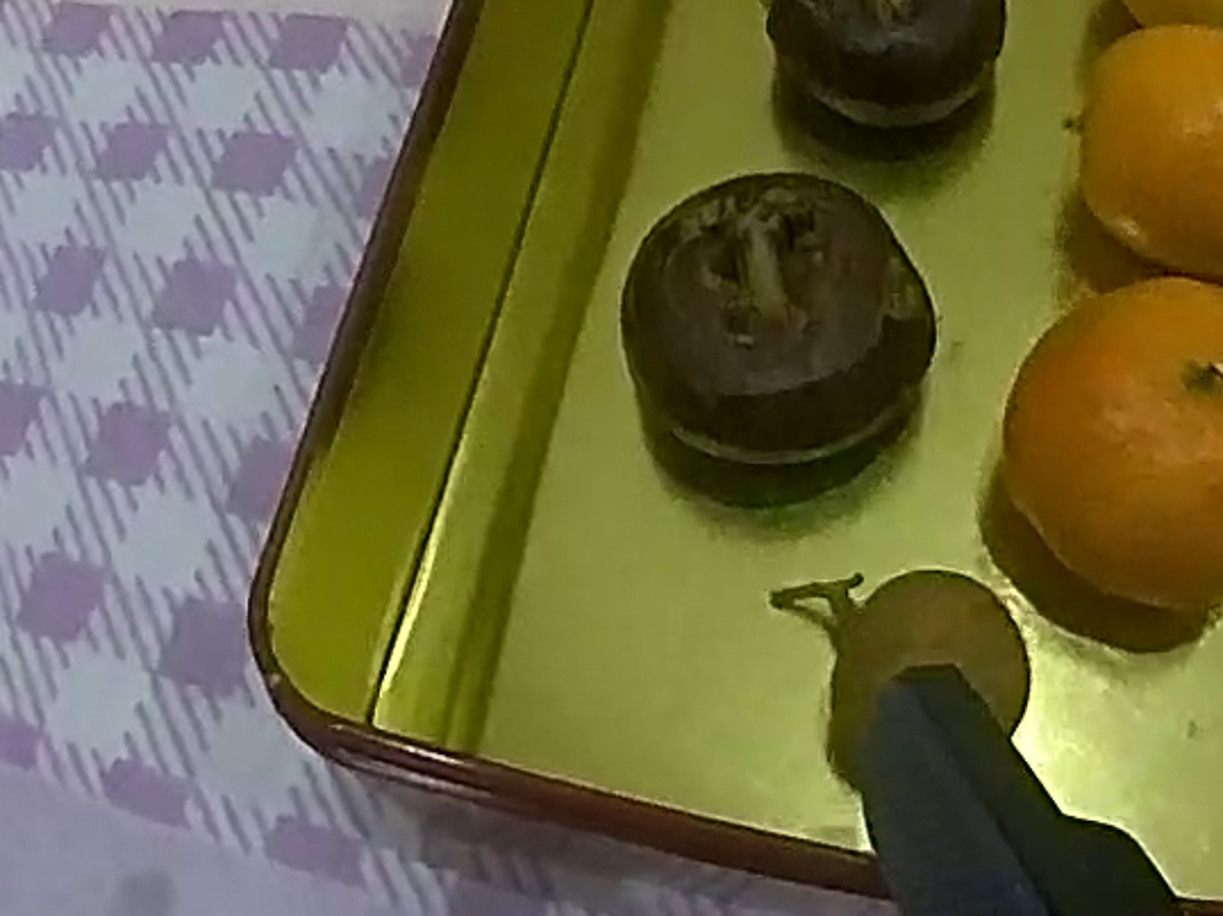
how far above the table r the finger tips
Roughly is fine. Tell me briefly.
The fingertips are 5 centimetres off the table.

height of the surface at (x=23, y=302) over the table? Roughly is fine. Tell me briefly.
The surface at (x=23, y=302) is 0 centimetres above the table.

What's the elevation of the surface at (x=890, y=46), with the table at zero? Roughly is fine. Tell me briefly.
Measured up from the table, the surface at (x=890, y=46) is at 2 centimetres.

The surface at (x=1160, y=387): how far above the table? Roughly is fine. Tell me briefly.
Measured up from the table, the surface at (x=1160, y=387) is at 3 centimetres.

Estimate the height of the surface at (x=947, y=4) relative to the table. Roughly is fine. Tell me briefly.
Relative to the table, the height of the surface at (x=947, y=4) is 2 centimetres.

